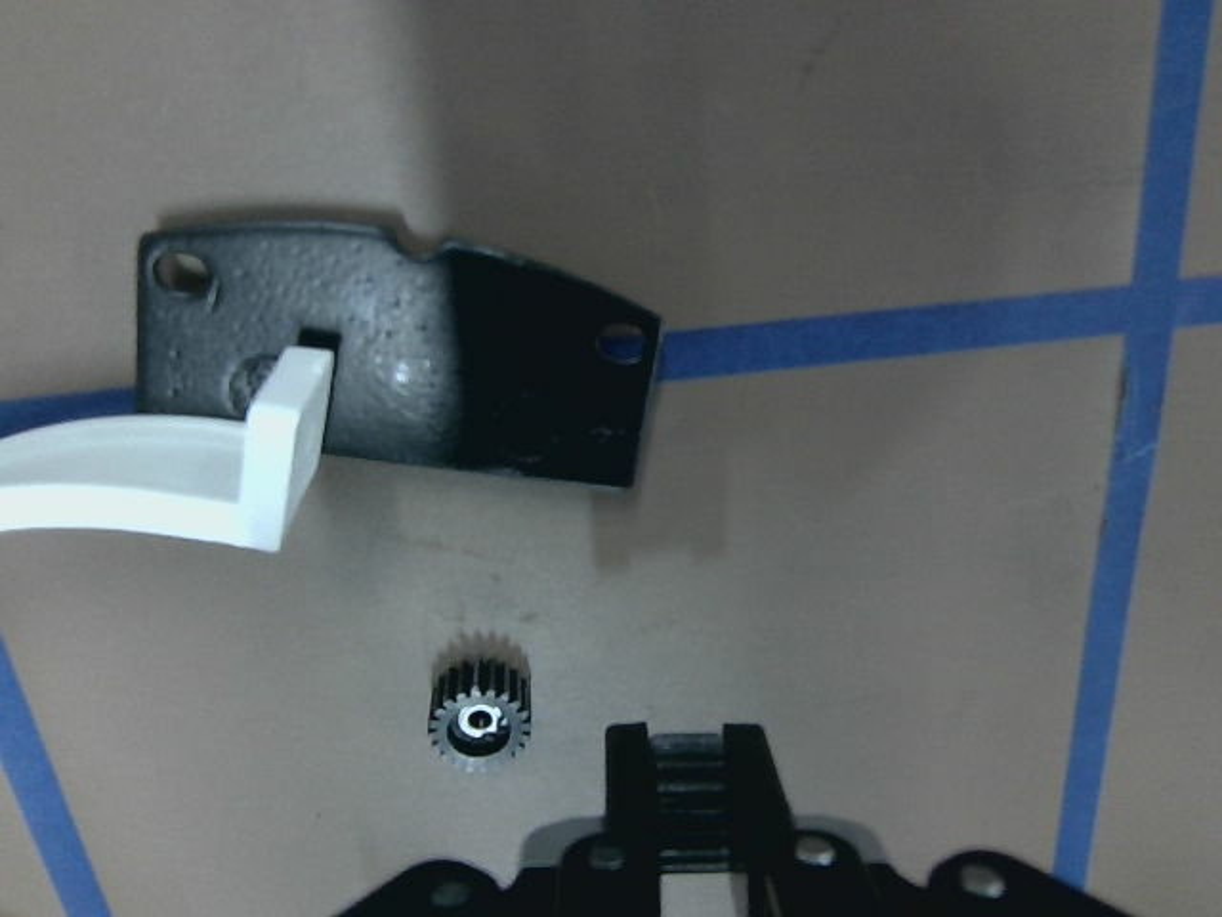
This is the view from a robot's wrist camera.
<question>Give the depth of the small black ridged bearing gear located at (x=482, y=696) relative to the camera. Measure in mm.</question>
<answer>Approximately 188 millimeters</answer>
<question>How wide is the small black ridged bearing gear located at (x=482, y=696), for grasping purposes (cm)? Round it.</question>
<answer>Approximately 2 centimeters</answer>
